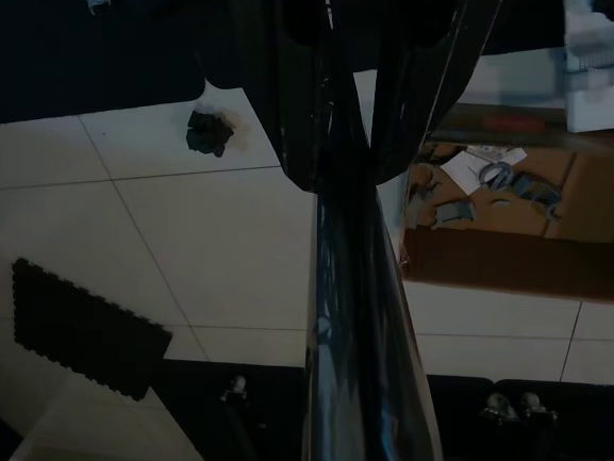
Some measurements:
What's the depth of the spot at (169, 302) in this frame? The depth is 1.13 metres.
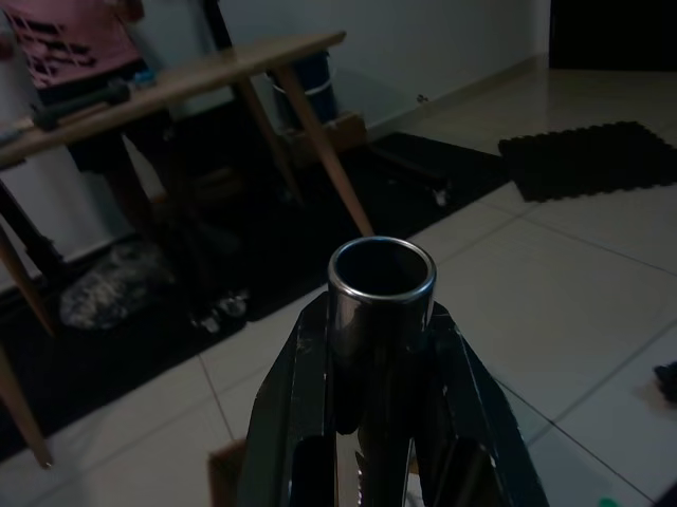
What's the depth of the spot at (105, 100) in this frame? The depth is 0.80 metres.
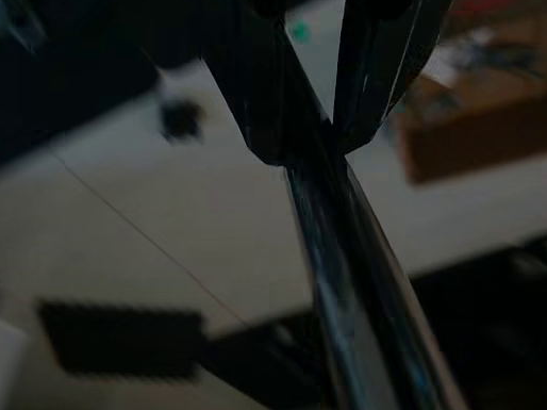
What's the depth of the spot at (15, 25) in this frame? The depth is 0.64 metres.
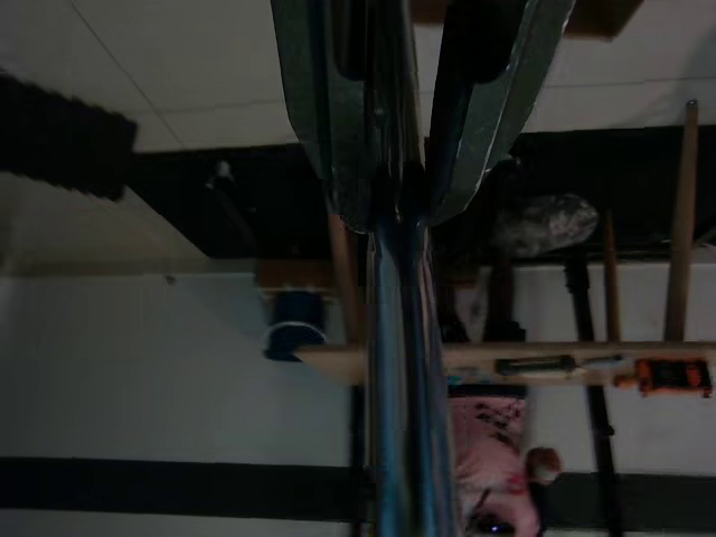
What's the depth of the spot at (527, 43) in this frame? The depth is 0.06 metres.
